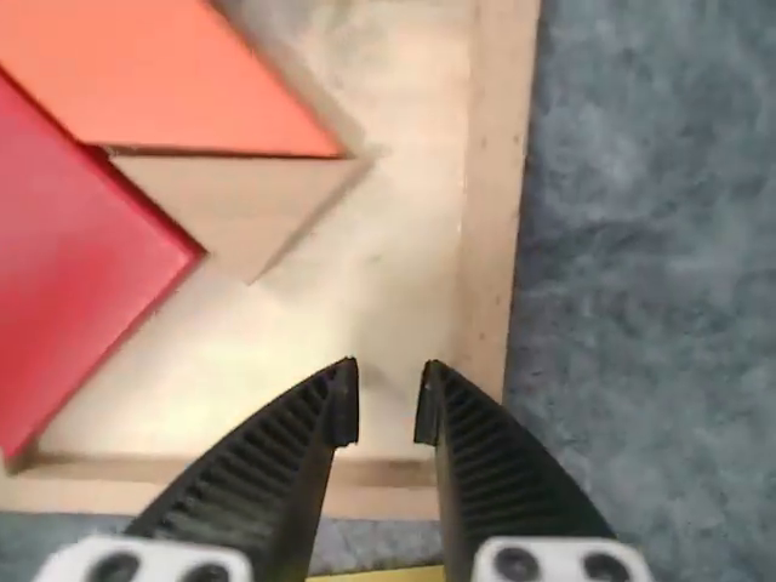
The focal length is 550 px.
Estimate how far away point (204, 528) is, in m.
0.08
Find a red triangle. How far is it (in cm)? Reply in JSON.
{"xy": [90, 257], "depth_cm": 11.3}
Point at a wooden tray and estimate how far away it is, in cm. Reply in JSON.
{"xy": [397, 284], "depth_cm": 12.0}
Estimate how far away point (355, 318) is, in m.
0.12
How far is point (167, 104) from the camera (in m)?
0.10
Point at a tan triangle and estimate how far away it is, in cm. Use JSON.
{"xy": [246, 206], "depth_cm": 11.1}
